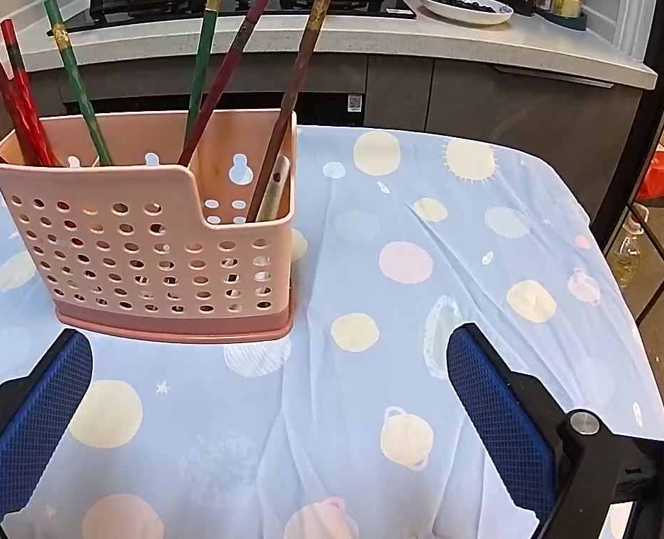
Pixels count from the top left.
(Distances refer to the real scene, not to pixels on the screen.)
A straight line from point <310, 388> to point <118, 315> would be 6 in long.
The range from the camera to point <512, 95> is 29 in.
In camera coordinates, point <64, 259> has a depth of 10 in.
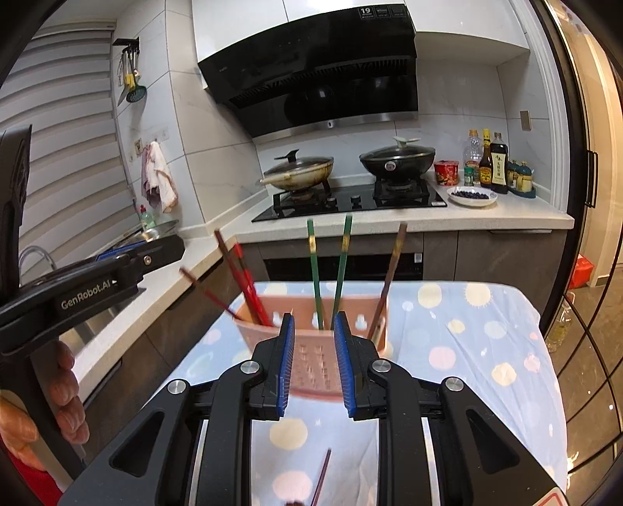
A straight line from point <255, 78> to point <398, 292> would be 38 in long.
The range from the camera to point <255, 78> is 30 in.
In camera coordinates, point <398, 292> has a depth of 18 in.
